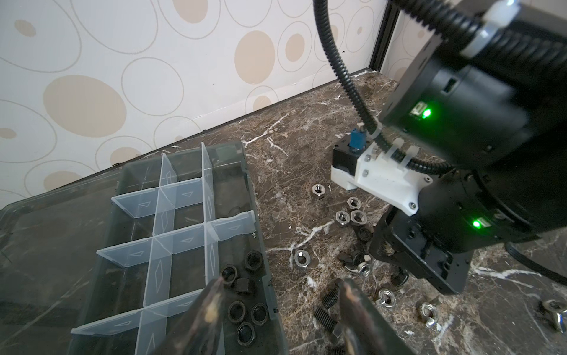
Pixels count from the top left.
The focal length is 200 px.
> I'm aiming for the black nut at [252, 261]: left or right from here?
left
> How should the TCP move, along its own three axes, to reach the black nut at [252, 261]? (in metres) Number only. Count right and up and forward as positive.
-0.038, -0.129, 0.128
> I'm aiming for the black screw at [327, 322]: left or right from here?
right
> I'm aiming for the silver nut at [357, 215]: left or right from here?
right
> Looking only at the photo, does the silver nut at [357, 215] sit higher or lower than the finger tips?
higher
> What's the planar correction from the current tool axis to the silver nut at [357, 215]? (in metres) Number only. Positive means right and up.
0.119, -0.103
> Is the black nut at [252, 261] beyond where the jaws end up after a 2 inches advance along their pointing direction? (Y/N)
Y
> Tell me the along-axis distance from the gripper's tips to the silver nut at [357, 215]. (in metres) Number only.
0.189
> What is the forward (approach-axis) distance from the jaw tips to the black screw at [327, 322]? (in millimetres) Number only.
68
